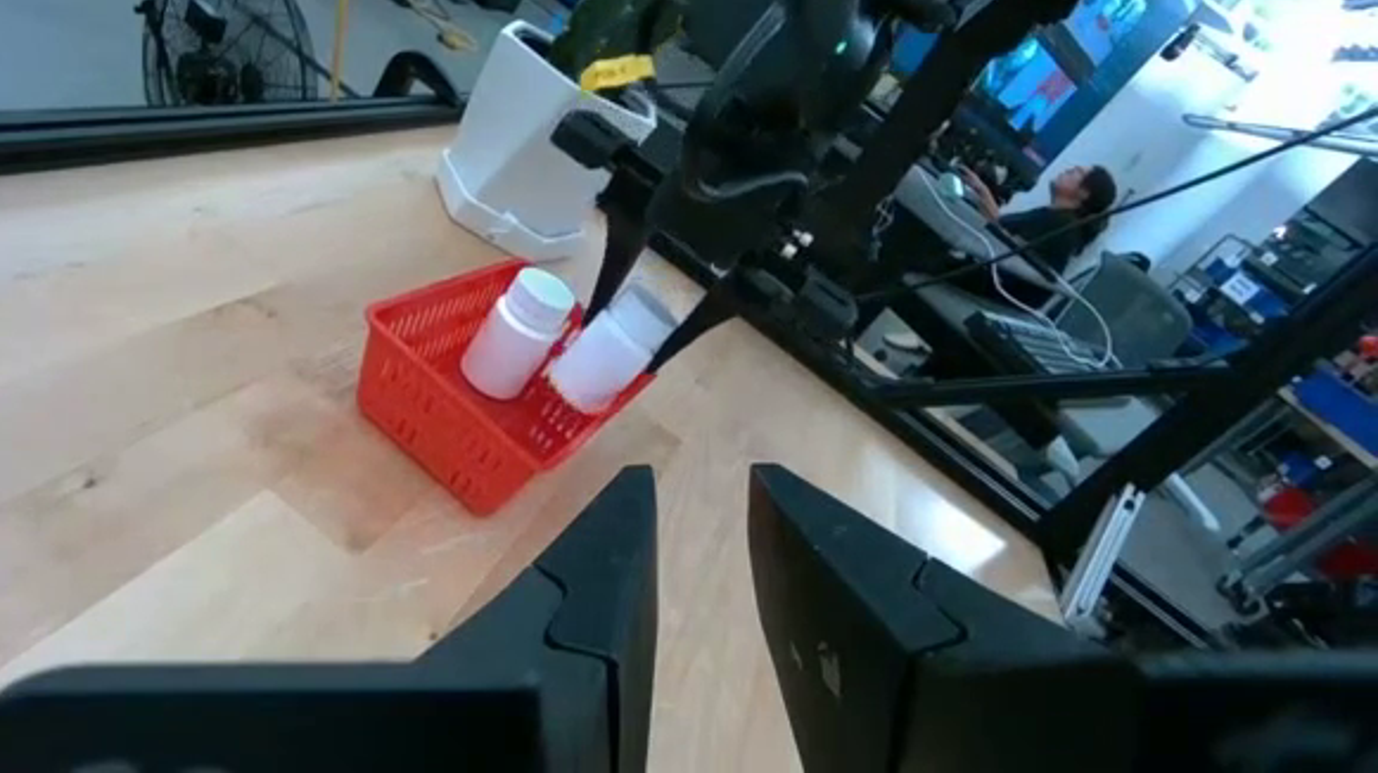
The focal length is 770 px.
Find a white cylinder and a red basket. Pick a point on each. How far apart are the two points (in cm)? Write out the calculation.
White cylinder: at (520, 326), depth ≈ 41.7 cm
Red basket: at (485, 442), depth ≈ 35.1 cm
Gap across the image ≈ 5.6 cm
Depth gap = 41.7 - 35.1 = 6.6 cm
Total distance = √(gap across the image² + depth gap²) = √(5.6² + 6.6²) = 8.7 cm
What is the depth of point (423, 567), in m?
0.334
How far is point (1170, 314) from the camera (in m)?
1.880
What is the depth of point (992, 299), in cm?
117.5
